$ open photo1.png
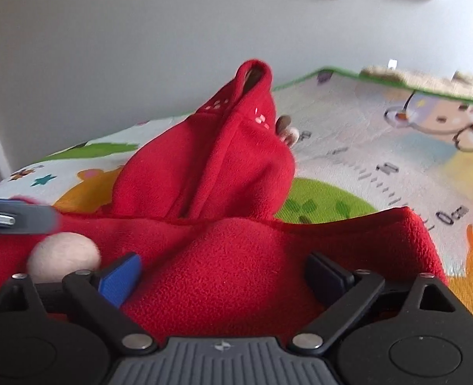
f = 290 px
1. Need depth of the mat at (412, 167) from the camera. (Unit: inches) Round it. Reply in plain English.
12 inches or so.
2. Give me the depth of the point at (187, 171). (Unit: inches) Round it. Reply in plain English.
11 inches or so.
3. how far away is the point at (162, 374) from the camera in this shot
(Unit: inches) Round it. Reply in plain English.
I'd estimate 2 inches.
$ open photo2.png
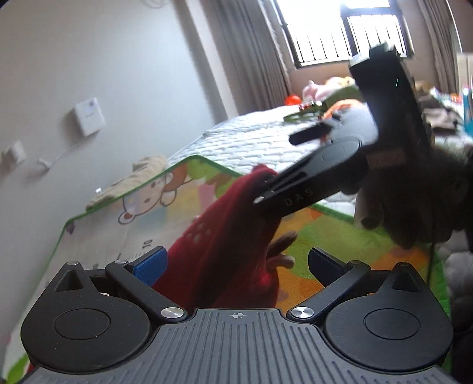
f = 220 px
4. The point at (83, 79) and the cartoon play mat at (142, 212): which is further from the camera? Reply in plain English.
The point at (83, 79) lies farther out.
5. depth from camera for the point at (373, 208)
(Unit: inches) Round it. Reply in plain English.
Roughly 7 inches.
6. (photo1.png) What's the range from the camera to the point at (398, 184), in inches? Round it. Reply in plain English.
Looks like 11 inches.
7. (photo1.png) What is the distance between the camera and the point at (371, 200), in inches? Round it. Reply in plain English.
Estimated at 11 inches.
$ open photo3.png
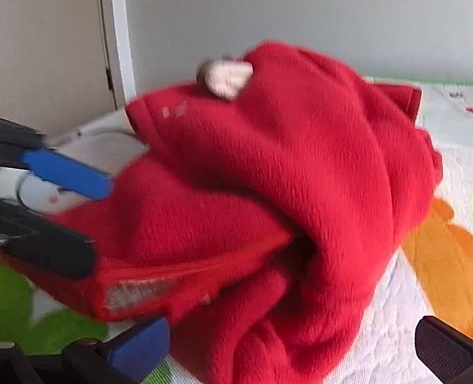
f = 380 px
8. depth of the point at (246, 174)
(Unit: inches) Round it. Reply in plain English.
Somewhere near 8 inches.
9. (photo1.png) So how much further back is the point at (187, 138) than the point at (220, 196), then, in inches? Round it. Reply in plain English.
by 3 inches
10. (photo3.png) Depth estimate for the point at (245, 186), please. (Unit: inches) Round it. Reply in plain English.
Roughly 8 inches from the viewpoint.
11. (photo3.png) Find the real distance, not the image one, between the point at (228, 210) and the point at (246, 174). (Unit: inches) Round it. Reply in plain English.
Somewhere around 1 inch.
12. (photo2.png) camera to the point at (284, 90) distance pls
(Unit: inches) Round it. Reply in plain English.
Close to 79 inches.
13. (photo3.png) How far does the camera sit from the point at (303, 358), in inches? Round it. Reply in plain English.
Close to 7 inches.
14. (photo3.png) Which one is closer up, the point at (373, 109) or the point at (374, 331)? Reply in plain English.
That's the point at (374, 331).
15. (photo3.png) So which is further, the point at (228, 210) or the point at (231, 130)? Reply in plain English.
The point at (231, 130) is the farther one.
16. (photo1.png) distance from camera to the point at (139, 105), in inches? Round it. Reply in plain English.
Close to 36 inches.
